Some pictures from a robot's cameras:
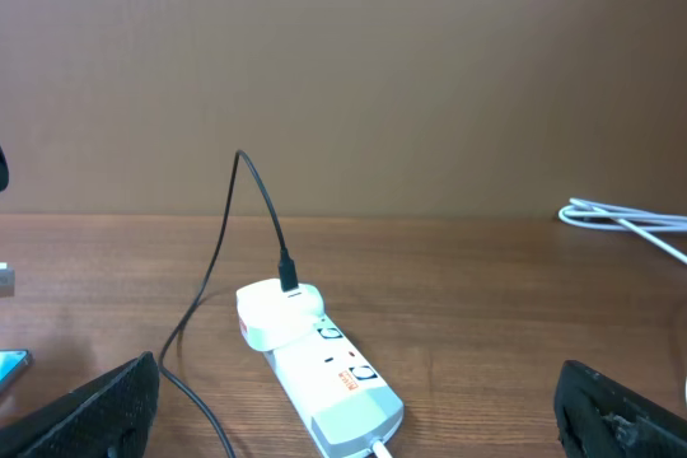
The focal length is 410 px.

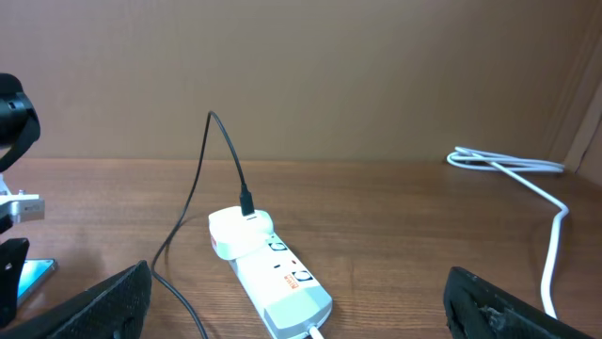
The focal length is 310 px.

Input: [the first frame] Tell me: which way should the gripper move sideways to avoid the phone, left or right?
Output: Right
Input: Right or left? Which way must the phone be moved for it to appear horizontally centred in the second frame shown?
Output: Right
